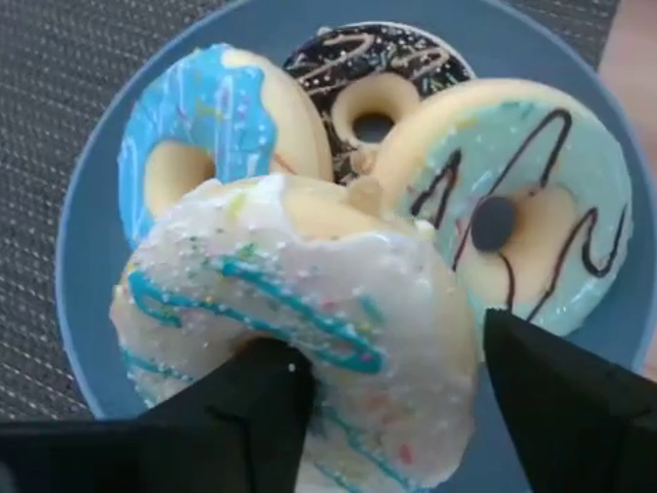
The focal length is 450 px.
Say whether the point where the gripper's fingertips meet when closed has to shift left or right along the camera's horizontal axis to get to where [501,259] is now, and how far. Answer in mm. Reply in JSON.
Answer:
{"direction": "right", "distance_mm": 33}

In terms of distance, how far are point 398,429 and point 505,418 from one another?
0.024 metres

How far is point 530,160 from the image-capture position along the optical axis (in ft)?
0.366

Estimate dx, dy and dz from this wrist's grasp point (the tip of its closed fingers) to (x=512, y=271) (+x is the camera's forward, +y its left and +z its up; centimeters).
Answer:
(1.5, -3.5, 1.2)

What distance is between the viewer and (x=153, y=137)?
0.428ft

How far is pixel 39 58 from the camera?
0.199m

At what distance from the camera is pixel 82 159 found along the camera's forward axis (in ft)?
0.474

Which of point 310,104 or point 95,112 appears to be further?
point 95,112

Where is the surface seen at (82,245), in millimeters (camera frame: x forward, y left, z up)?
(139, 74, 0)

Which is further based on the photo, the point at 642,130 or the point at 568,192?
the point at 642,130

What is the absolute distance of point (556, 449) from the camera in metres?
0.072

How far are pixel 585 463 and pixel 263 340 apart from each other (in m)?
0.058

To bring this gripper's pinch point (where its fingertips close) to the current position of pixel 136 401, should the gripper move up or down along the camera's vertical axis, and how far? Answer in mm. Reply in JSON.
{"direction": "down", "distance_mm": 24}

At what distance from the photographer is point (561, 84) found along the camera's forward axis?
0.143 meters

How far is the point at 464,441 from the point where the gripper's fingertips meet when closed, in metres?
0.030

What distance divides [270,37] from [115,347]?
12.1 cm

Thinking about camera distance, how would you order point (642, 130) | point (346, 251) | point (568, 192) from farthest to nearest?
point (642, 130)
point (568, 192)
point (346, 251)

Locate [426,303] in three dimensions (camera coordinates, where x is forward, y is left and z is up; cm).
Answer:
(7.8, -1.7, -1.0)

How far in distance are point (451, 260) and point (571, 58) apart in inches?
3.25

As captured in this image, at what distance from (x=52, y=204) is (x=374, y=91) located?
0.131m

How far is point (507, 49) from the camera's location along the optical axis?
0.150 meters

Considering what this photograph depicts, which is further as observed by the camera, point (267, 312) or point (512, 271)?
point (512, 271)

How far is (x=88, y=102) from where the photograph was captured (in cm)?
19.0

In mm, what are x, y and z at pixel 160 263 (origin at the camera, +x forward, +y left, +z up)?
(83, 30, -3)

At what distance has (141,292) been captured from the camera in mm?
86

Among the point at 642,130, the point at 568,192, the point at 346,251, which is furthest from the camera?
the point at 642,130

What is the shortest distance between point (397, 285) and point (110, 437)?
51 mm
